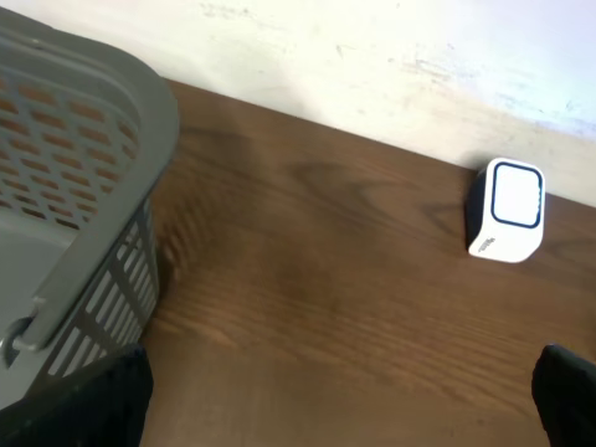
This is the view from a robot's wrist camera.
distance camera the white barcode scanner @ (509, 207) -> 50.6 cm
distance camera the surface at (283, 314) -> 47.9 cm
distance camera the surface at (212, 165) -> 57.0 cm
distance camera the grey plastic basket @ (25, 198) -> 48.5 cm
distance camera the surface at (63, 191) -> 42.4 cm
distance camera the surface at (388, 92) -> 55.0 cm
